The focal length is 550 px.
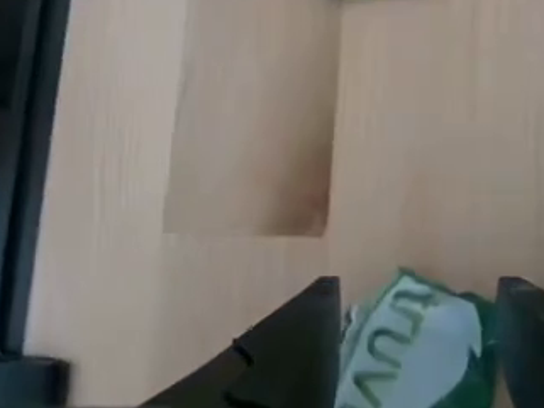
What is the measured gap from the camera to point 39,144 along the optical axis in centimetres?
18.8

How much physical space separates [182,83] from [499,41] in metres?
0.089

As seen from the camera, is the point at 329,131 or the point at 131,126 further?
the point at 131,126

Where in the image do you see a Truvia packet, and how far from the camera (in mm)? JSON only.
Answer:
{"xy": [402, 388], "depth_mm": 112}

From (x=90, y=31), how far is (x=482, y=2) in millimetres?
123

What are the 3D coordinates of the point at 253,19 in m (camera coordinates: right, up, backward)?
(-0.005, 0.051, -0.154)

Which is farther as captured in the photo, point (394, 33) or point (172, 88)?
point (172, 88)

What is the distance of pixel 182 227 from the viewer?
0.156 meters

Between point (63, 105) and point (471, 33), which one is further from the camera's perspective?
point (63, 105)

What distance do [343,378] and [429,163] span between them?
5.2 cm

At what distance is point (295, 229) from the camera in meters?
0.139

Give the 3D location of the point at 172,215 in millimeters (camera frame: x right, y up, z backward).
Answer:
(-27, -3, -158)

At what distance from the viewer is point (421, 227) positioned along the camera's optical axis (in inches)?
4.82

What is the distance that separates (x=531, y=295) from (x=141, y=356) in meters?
0.108

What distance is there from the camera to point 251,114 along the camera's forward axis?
0.492 feet

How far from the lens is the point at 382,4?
135mm

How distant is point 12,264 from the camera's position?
0.185 meters

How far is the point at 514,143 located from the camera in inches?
4.50
